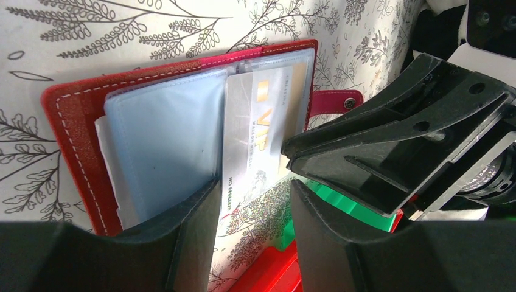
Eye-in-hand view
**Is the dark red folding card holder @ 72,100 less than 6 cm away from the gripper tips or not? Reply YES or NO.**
NO

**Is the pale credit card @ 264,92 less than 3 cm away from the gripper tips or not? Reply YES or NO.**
NO

